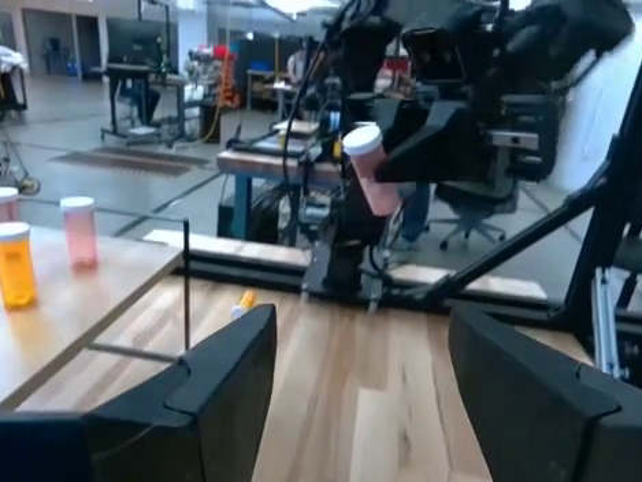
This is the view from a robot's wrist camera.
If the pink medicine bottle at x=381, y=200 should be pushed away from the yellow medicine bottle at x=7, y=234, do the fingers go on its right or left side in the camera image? left
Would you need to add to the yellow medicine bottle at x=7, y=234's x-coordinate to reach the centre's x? yes
